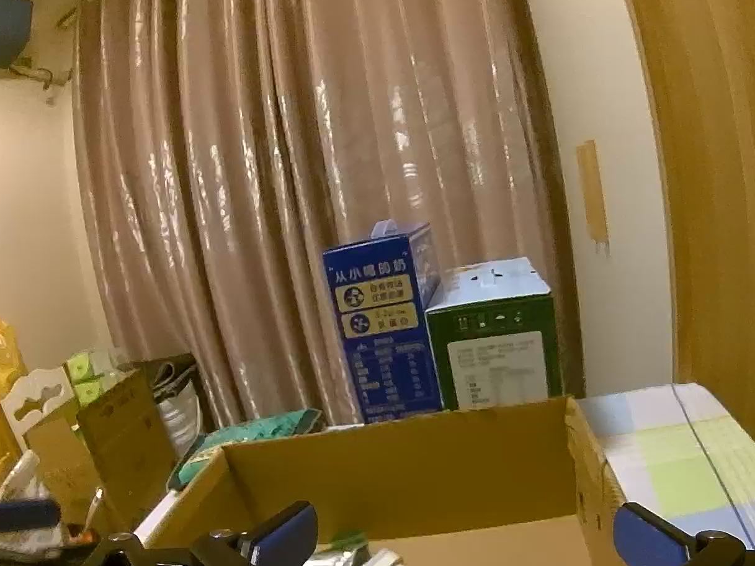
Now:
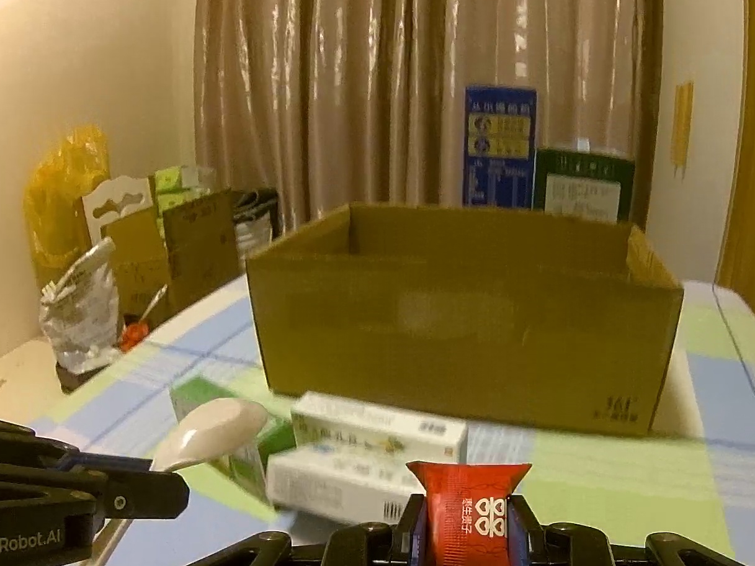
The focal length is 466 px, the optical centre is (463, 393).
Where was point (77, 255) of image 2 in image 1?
[10, 463]
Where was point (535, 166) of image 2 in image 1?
[429, 334]
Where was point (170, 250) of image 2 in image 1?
[94, 453]
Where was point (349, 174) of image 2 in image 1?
[261, 323]
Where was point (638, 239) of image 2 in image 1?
[576, 421]
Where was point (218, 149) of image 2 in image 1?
[129, 317]
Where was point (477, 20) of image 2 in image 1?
[353, 127]
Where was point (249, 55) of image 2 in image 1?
[137, 212]
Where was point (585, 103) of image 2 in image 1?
[485, 190]
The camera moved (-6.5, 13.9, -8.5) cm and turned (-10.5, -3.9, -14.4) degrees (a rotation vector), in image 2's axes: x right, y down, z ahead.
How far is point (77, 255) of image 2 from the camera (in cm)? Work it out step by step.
Same point in image 1: (10, 463)
Lens distortion: too large to triangulate
Estimated depth ≈ 106.9 cm
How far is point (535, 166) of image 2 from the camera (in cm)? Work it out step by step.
Same point in image 1: (429, 334)
Lens distortion: too large to triangulate
Estimated depth ≈ 52.4 cm
